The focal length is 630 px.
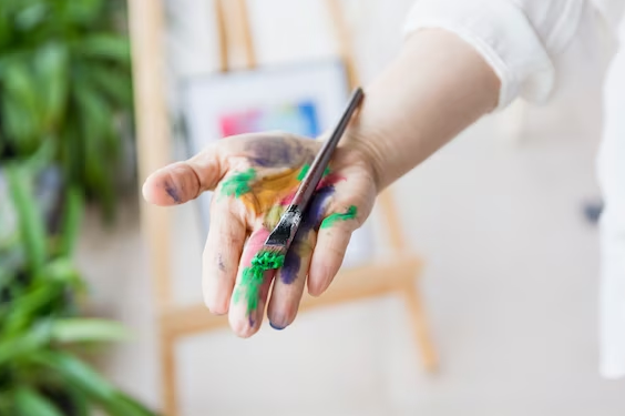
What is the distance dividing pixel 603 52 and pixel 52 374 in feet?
3.74

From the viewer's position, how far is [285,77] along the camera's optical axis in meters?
1.24

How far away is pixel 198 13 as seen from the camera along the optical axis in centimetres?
153

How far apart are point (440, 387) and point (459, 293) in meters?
0.24

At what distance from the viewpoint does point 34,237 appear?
1303 millimetres

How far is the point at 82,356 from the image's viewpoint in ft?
4.77

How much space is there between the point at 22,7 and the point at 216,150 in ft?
4.42

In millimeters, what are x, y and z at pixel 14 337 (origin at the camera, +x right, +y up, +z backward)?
(-552, -241, -1188)

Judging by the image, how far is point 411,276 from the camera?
123cm

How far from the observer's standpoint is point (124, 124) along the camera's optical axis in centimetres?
176

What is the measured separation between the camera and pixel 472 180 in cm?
165

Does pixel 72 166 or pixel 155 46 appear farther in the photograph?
pixel 72 166

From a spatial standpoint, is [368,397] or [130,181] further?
[130,181]

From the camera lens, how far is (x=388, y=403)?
1323mm

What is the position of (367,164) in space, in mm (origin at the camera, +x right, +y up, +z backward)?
(50, 39, -574)

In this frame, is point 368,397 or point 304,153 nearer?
point 304,153

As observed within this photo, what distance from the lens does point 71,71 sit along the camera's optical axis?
1.63 meters

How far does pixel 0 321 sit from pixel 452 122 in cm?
103

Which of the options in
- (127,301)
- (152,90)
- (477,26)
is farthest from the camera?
(127,301)

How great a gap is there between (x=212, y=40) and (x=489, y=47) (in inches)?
36.9

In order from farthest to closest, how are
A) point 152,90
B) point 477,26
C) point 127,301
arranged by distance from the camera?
point 127,301
point 152,90
point 477,26

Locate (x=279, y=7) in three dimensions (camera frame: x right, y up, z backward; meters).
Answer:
(-0.07, 0.46, -1.45)

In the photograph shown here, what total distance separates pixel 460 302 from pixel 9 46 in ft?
4.26
